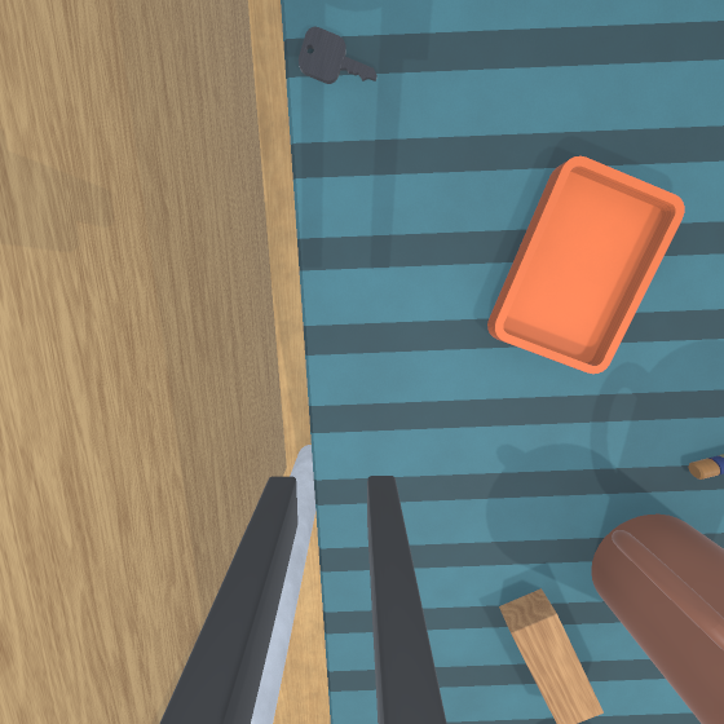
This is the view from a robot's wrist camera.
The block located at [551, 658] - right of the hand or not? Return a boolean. True
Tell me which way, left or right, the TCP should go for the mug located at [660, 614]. Looks like right.
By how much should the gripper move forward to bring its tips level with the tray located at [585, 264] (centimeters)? Looks like 8.5 centimeters.
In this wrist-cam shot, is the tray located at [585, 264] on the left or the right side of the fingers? Confirmed: right.
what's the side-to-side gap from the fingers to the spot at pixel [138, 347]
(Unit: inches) My estimate is 9.4 inches left.
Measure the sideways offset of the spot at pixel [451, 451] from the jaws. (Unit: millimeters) About 68 millimeters right.
